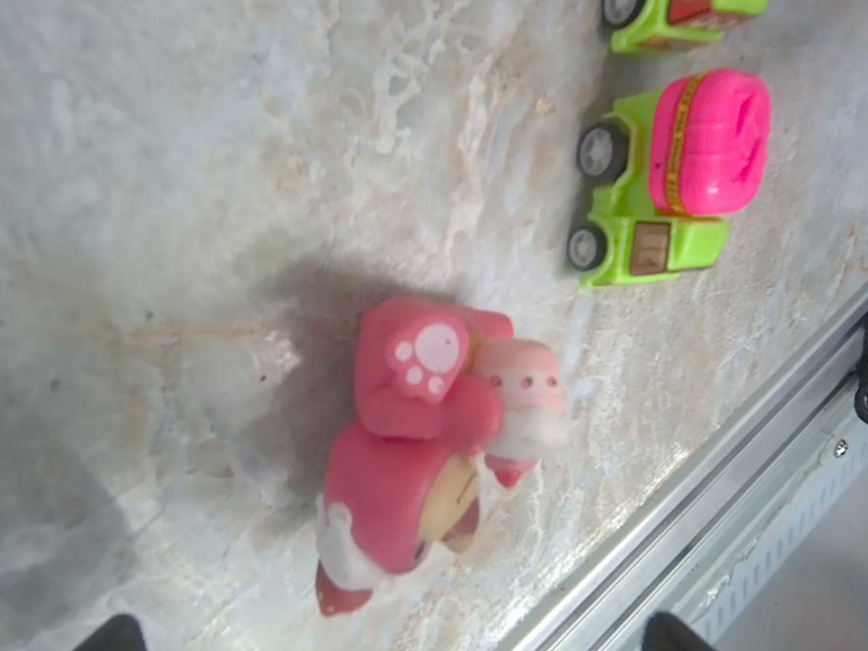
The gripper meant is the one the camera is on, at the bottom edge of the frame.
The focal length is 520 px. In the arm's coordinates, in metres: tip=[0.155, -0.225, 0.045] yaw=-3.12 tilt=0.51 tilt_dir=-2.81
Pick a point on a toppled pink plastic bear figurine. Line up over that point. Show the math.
Toppled pink plastic bear figurine: at (458, 390)
Spot straight below the gripper: (356, 591)
Offset right in the image ≈ 0.017 m
Offset up in the image ≈ 0.042 m
Image right, in the arm's axes = (cos(yaw), sin(yaw)) = (cos(-3.12), sin(-3.12)) = (-1.000, -0.022)
Image up, in the arm's axes = (-sin(yaw), cos(yaw)) = (0.022, -1.000)
Move = offset right · image right + offset up · image up = 0.017 · (-1.000, -0.022) + 0.042 · (0.022, -1.000) = (-0.016, -0.042) m
Goal = tip + move = (0.155, -0.225) + (-0.016, -0.042) = (0.139, -0.267) m
Length of the move = √((-0.016)² + (-0.042)²) = 0.045 m
Already lined up (within 0.02 m)? 0.045 ≥ 0.02, so no
